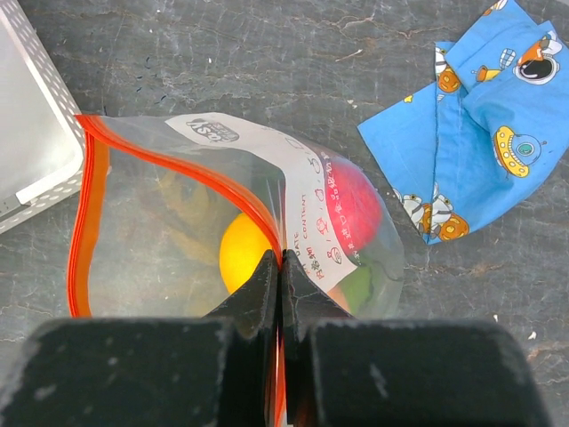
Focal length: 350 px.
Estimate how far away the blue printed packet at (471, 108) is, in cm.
38.1
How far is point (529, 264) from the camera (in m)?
0.39
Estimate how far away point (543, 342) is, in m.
0.39
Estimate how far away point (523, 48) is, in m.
0.37
